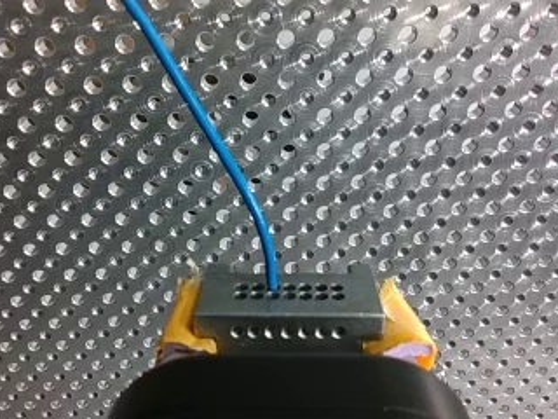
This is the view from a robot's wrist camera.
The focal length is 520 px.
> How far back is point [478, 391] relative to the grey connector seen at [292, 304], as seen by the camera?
28.0 centimeters
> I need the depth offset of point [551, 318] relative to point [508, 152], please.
6.0 centimeters
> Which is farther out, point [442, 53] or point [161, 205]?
Point [161, 205]
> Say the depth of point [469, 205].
31.2 centimeters
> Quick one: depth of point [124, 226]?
31.8 centimeters
